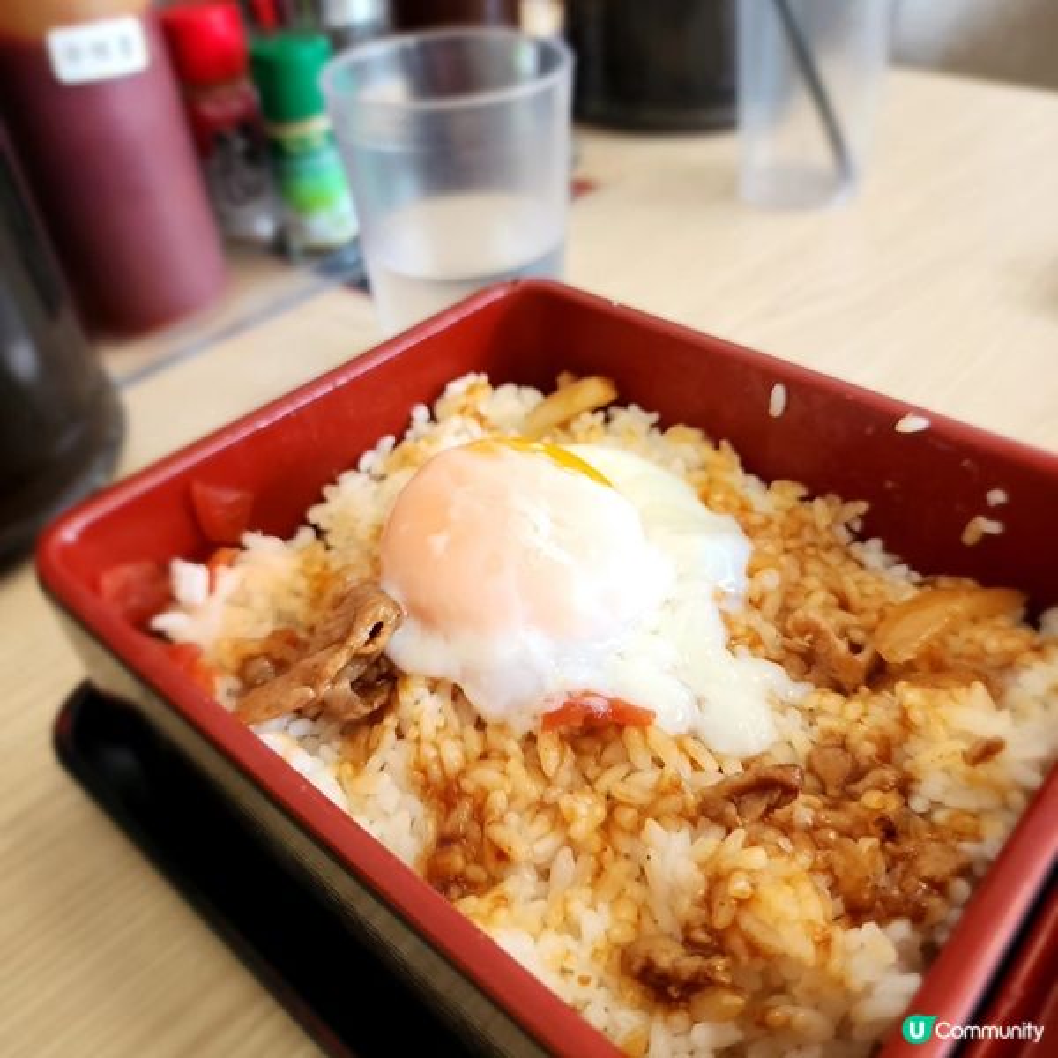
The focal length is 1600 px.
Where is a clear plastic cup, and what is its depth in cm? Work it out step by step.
Position in the image: (454, 161)
Endpoints: (443, 305), (461, 27)
Span in pixels = √((461 − 443)² + (305 − 27)²) = 279 px
Actual span ≈ 8.2 cm
Distance = focal length × actual span / span in pixels = 1600 × 8.2 / 279 = 47.0 cm
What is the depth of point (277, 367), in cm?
49.3
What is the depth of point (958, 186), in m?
0.547
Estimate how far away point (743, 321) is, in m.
0.482
